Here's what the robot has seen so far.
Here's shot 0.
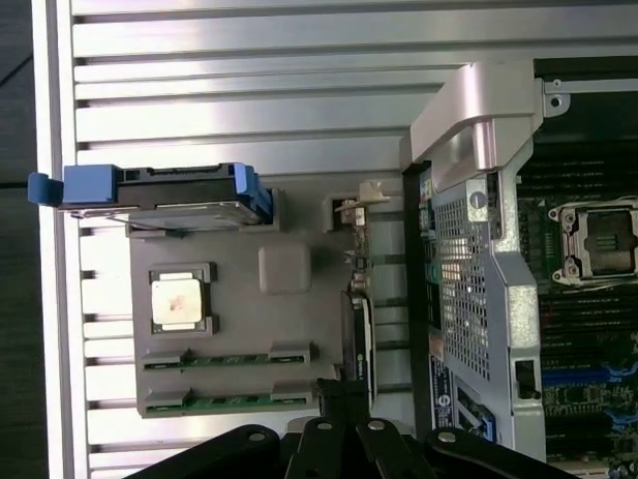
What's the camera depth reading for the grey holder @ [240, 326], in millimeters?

It's roughly 367 mm from the lens.

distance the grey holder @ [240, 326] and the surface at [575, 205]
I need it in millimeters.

It's about 320 mm.

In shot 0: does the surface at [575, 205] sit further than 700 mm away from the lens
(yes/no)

No

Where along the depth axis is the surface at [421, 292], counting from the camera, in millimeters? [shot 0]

360 mm or so.

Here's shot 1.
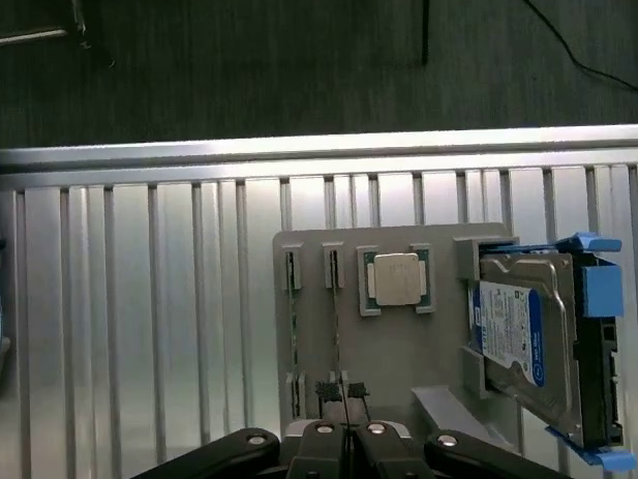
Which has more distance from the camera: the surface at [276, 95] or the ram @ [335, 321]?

It's the surface at [276, 95].

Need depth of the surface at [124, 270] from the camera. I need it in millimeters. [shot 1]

Its depth is about 363 mm.

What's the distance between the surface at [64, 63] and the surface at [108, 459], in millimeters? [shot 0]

It's about 372 mm.

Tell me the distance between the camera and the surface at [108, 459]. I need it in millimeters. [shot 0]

Approximately 370 mm.

